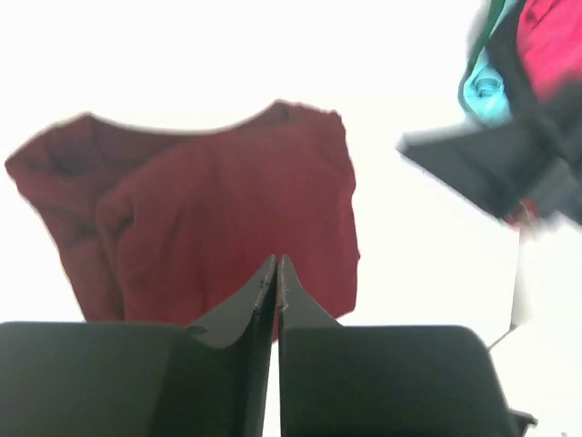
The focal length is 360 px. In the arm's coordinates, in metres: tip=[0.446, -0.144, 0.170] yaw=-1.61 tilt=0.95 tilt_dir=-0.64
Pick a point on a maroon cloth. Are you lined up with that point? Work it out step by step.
Maroon cloth: at (162, 220)
Where the gripper would land if lowered vertically: (158, 219)
Offset right in the image: about 0.003 m
Offset up in the image: about -0.001 m
Image right, in the arm's axes = (cos(yaw), sin(yaw)) = (cos(-1.61), sin(-1.61)) = (-0.039, -0.999)
Image up, in the arm's axes = (-sin(yaw), cos(yaw)) = (0.999, -0.039)
Move = offset right * image right + offset up * image up = 0.003 * (-0.039, -0.999) + (-0.001) * (0.999, -0.039) = (-0.001, -0.003) m
Target = tip + move = (0.446, -0.144) + (-0.001, -0.003) = (0.445, -0.147) m
Length of the move = sqrt((-0.001)^2 + (-0.003)^2) = 0.003 m
Lined up (within 0.02 m)? 0.003 < 0.02, so yes
